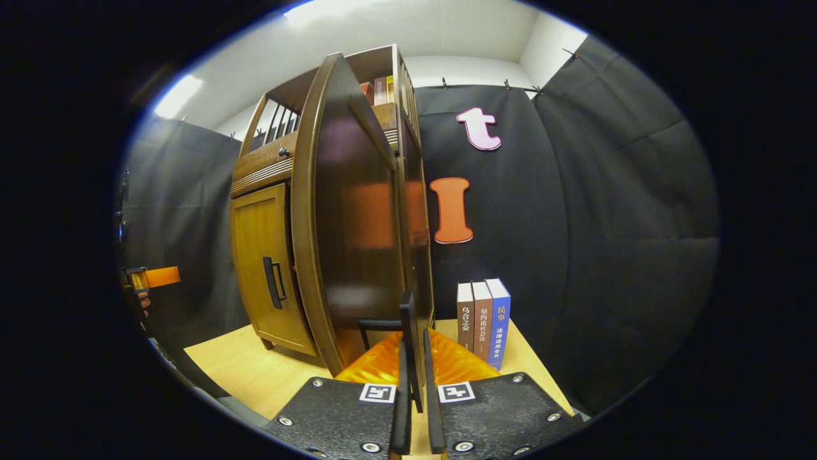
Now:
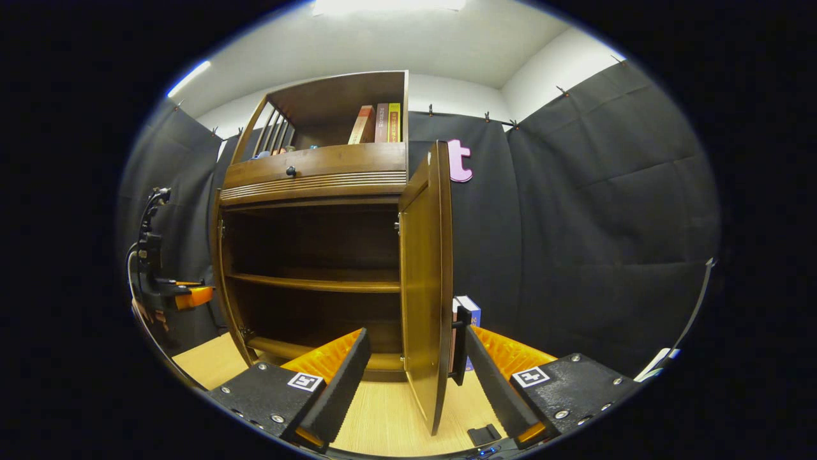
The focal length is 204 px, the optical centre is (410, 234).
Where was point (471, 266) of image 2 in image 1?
[510, 244]
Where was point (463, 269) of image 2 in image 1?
[500, 247]
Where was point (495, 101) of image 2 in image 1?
[515, 72]
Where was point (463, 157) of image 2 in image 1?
[488, 124]
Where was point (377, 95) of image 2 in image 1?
[374, 72]
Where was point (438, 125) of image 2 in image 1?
[455, 96]
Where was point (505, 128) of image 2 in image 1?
[530, 94]
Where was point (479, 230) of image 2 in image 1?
[517, 204]
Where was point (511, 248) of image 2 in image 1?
[555, 224]
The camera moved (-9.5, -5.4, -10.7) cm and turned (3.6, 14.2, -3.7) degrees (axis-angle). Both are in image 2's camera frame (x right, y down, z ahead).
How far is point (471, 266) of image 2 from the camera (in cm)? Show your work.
In image 1: (510, 244)
Lens distortion: too large to triangulate
Depth by eye ≈ 104.2 cm
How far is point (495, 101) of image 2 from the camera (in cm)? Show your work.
In image 1: (515, 72)
Lens distortion: too large to triangulate
Depth by eye ≈ 163.2 cm
